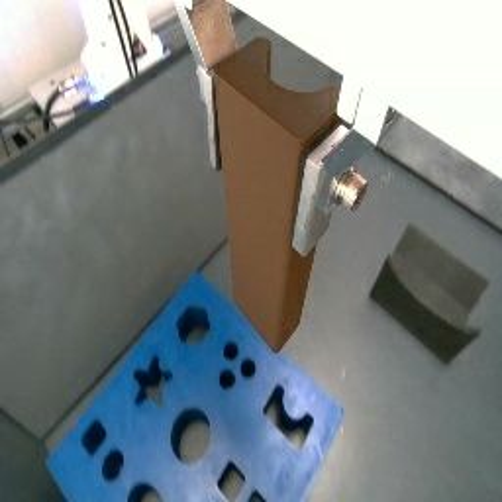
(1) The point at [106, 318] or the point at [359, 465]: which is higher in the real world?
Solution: The point at [106, 318].
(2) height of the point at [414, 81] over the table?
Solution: 0.362 metres.
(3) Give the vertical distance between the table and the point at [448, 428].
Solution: 0.000 metres.
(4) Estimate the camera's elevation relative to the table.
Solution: 0.402 metres.
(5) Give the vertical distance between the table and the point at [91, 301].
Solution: 0.053 metres.
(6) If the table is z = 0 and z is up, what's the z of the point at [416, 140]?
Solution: 0.036 metres.
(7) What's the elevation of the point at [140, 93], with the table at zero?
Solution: 0.156 metres.
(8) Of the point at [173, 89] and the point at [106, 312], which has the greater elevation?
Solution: The point at [173, 89].
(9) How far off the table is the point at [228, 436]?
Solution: 0.049 metres.
